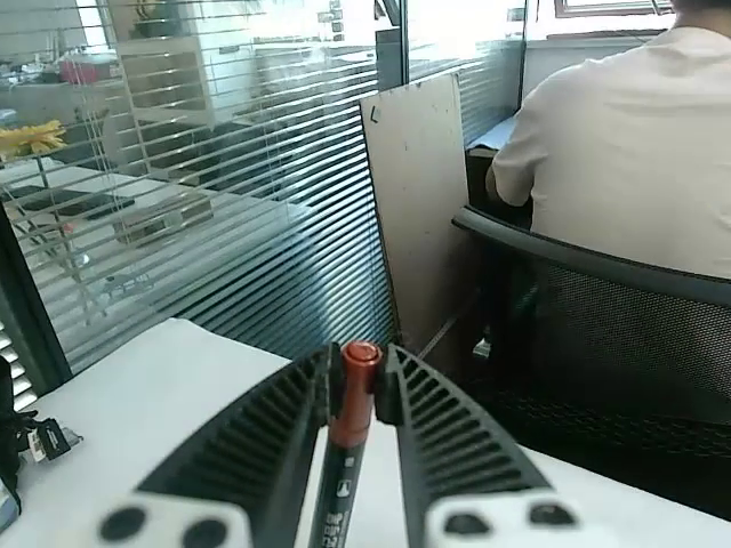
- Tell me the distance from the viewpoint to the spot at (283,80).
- 93.9 cm
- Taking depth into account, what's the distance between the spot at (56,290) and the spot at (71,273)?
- 2.8 cm
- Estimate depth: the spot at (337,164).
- 110.5 cm
